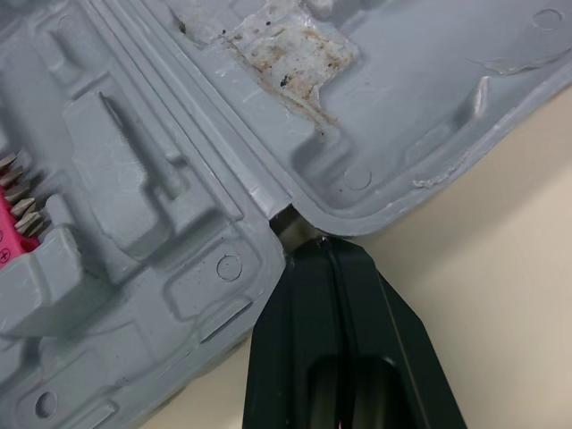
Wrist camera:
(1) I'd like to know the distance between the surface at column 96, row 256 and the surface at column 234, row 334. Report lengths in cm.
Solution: 5.9 centimeters
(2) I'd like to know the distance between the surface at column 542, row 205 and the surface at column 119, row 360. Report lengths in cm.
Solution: 13.0 centimeters
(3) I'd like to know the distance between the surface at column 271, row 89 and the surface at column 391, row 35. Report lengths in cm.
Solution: 4.9 centimeters
